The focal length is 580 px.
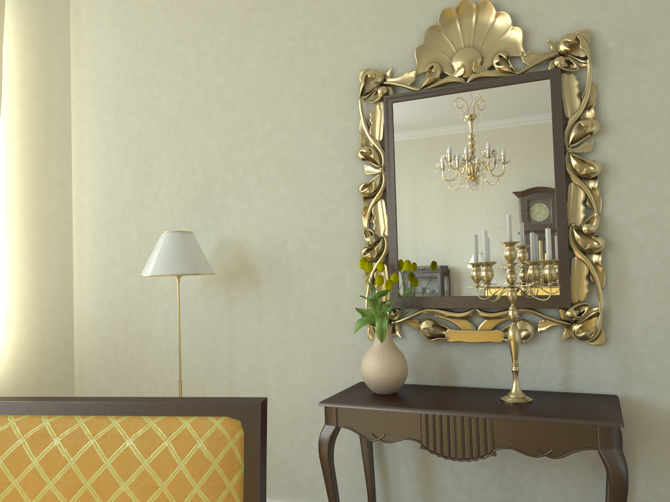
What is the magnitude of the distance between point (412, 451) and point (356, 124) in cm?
165

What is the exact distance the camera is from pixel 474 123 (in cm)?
268

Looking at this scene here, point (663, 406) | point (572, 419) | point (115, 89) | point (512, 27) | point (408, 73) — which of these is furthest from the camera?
point (115, 89)

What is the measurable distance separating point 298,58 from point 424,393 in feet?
6.09

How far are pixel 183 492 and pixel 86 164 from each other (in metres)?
3.22

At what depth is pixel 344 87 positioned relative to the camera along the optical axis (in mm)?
3005

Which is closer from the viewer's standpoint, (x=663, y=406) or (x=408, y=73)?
(x=663, y=406)

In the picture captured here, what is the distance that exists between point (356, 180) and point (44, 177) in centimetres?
212

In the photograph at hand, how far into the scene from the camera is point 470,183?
2681 millimetres

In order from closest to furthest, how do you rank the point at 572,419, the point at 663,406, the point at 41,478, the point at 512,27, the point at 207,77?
the point at 41,478 < the point at 572,419 < the point at 663,406 < the point at 512,27 < the point at 207,77

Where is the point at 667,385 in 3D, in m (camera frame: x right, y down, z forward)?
(1.36, 0.55, 2.39)

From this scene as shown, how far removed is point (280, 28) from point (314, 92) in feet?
1.42

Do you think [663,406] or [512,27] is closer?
[663,406]

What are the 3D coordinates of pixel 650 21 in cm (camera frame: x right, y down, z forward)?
(132, -96, 244)

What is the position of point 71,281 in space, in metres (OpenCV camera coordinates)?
(-1.70, 0.20, 3.75)

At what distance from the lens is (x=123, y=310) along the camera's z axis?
3578mm

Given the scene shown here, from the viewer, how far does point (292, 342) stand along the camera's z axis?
309 cm

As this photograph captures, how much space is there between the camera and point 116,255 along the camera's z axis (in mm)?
3608

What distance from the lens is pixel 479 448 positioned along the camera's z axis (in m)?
2.17

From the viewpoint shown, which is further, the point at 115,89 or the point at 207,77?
the point at 115,89

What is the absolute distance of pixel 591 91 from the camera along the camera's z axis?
98.9 inches

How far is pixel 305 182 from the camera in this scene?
3.09 m

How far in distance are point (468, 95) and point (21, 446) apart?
230 centimetres
